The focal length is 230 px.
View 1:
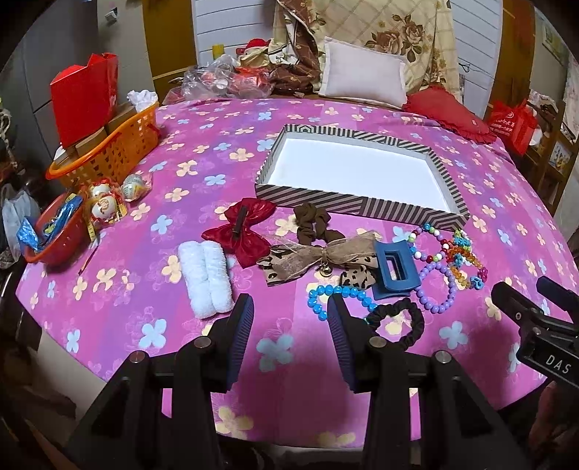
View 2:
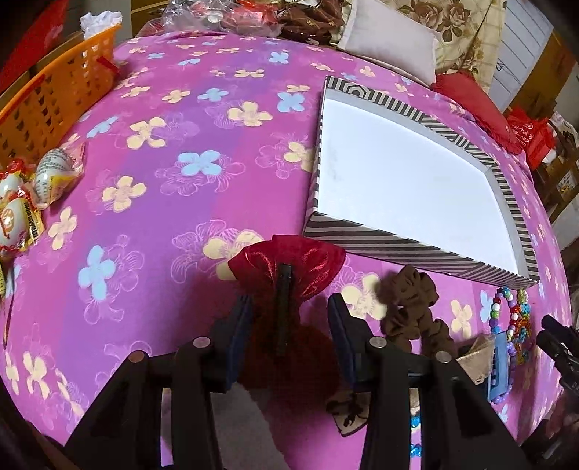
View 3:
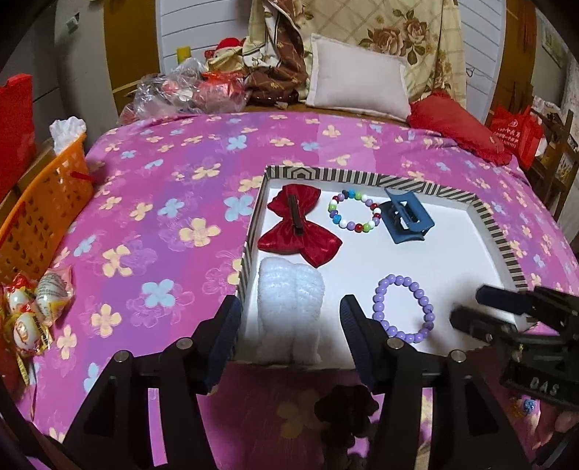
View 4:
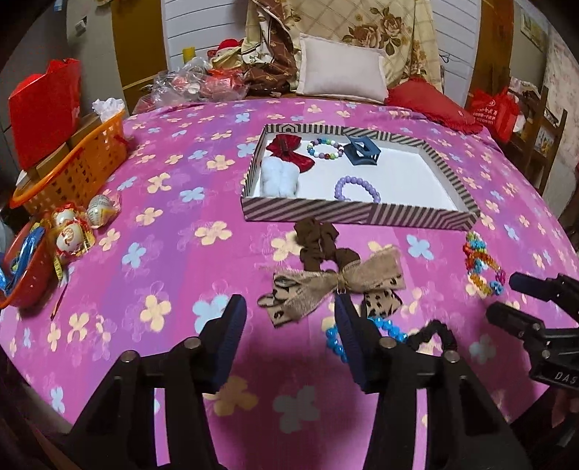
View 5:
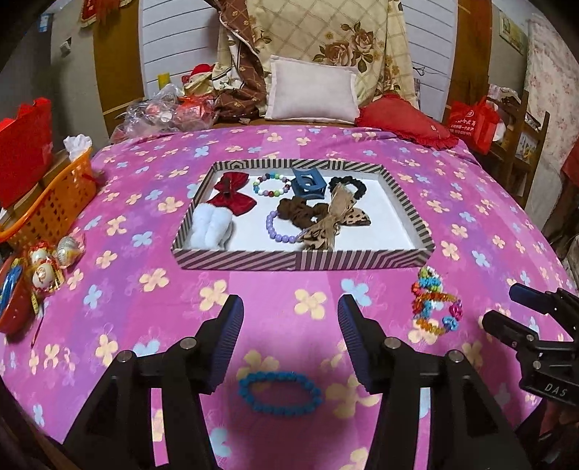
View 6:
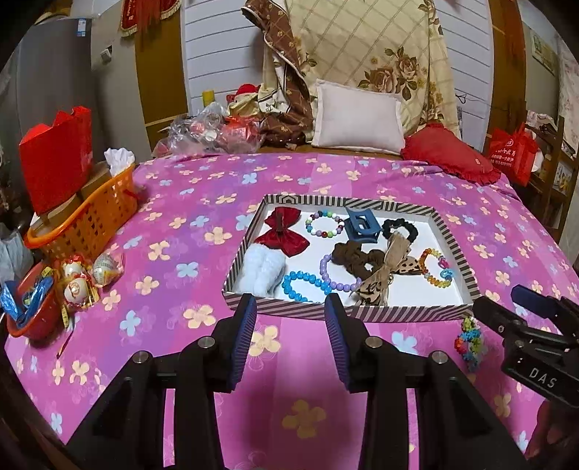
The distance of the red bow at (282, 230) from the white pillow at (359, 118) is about 29.3 inches.
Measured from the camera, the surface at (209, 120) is 33.3 inches away.
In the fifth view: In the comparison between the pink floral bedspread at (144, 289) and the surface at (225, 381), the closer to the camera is the surface at (225, 381).
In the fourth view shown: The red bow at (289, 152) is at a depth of 13.6 inches.
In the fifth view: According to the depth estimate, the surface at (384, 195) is 15.2 inches from the camera.
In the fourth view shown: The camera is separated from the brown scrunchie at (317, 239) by 8.6 inches.
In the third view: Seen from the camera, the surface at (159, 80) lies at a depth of 21.6 inches.
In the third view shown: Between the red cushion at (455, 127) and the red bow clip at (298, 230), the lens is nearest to the red bow clip.
